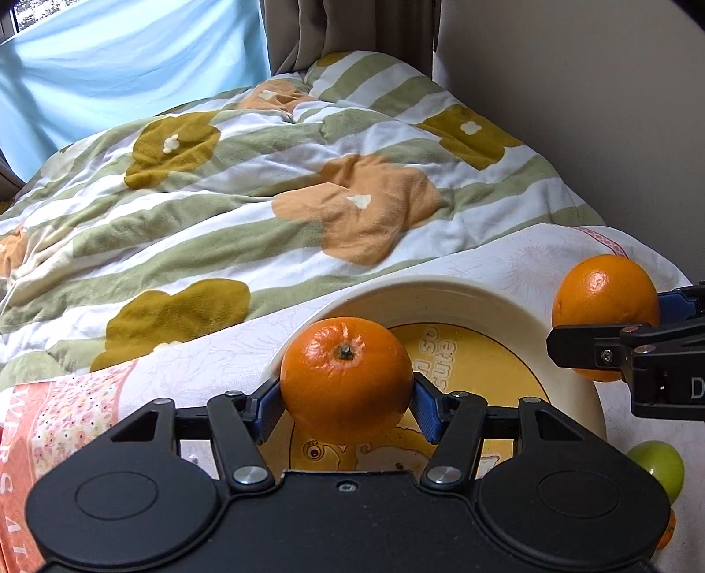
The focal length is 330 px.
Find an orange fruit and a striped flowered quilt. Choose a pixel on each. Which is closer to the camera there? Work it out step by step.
Orange fruit: at (346, 378), depth: about 11.8 cm
Striped flowered quilt: at (202, 217), depth: about 53.3 cm
Compare the depths: 11.8 < 53.3
Closer to the camera: orange fruit
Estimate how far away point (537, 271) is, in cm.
24.1
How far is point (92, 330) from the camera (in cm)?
42.8
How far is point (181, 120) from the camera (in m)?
0.63
